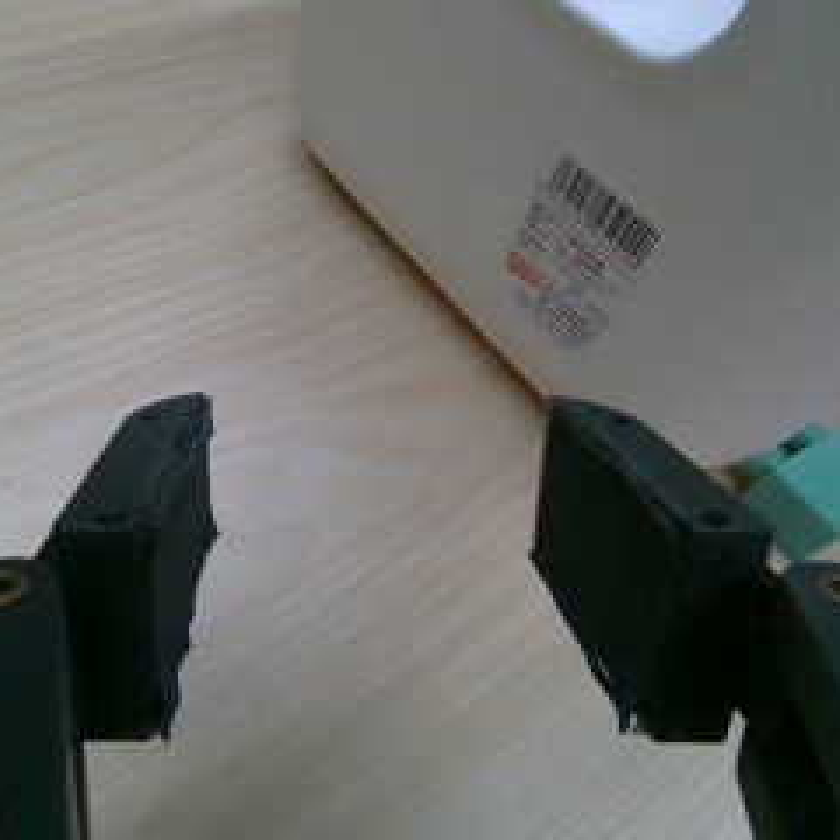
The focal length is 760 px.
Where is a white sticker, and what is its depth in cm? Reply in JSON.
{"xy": [586, 239], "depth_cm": 14.5}
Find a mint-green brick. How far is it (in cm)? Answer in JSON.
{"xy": [838, 477], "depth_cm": 16.9}
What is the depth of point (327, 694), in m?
0.142
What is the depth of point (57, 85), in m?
0.242
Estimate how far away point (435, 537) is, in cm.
16.5
